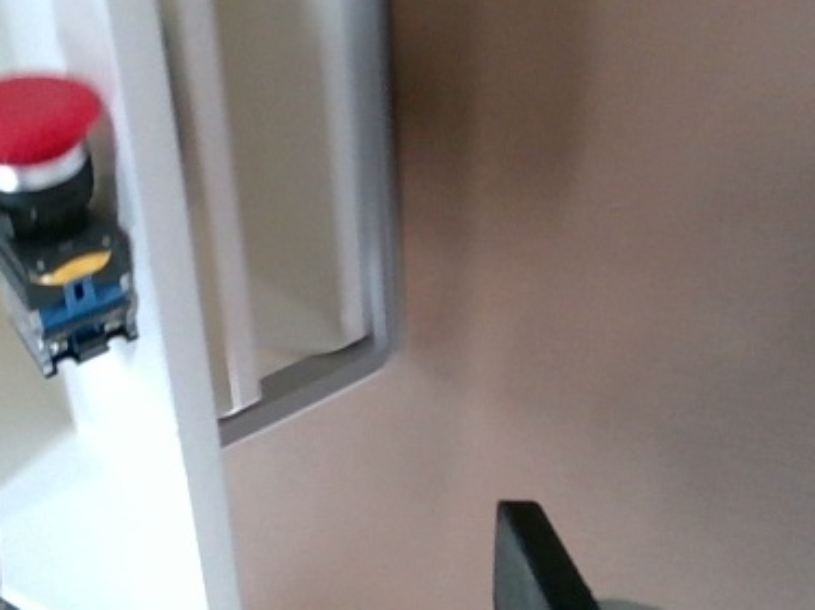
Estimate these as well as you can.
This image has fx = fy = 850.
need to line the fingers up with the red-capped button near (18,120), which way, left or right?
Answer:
Left.
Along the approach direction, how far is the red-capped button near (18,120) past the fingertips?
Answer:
58 millimeters.
